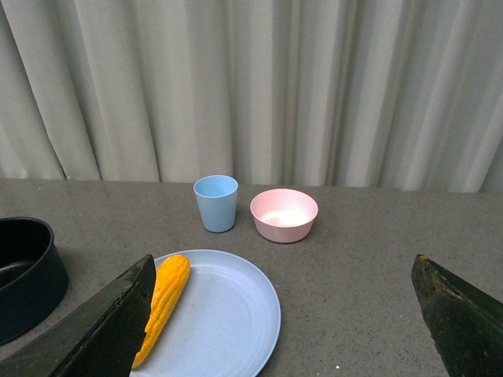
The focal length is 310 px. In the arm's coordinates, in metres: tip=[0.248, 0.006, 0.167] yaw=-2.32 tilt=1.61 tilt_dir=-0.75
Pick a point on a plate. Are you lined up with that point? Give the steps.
Plate: at (228, 314)
Spot straight below the gripper: below the picture
Gap right in the picture ≈ -0.046 m
Gap up in the picture ≈ 0.210 m
Picture right, in the arm's axes = (cos(yaw), sin(yaw)) = (cos(-2.32), sin(-2.32)) = (-0.681, -0.732)
Picture up, in the arm's axes = (-sin(yaw), cos(yaw)) = (0.732, -0.681)
Move = gap right · picture right + gap up · picture up = -0.046 · (-0.681, -0.732) + 0.210 · (0.732, -0.681) = (0.185, -0.109) m
Target = tip + move = (0.248, 0.006) + (0.185, -0.109) = (0.433, -0.103) m
Distance to move = √(0.185² + (-0.109)²) = 0.215 m
Lined up (within 0.02 m)? 0.215 ≥ 0.02, so no
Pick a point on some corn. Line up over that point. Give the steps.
Corn: at (163, 302)
Spot straight below the gripper: below the picture
Gap right in the picture ≈ -0.123 m
Gap up in the picture ≈ 0.197 m
Picture right, in the arm's axes = (cos(yaw), sin(yaw)) = (cos(-2.32), sin(-2.32)) = (-0.681, -0.732)
Picture up, in the arm's axes = (-sin(yaw), cos(yaw)) = (0.732, -0.681)
Move = gap right · picture right + gap up · picture up = -0.123 · (-0.681, -0.732) + 0.197 · (0.732, -0.681) = (0.228, -0.044) m
Target = tip + move = (0.248, 0.006) + (0.228, -0.044) = (0.476, -0.038) m
Distance to move = √(0.228² + (-0.044)²) = 0.232 m
Lined up before the move (within 0.02 m)? 0.232 ≥ 0.02, so no
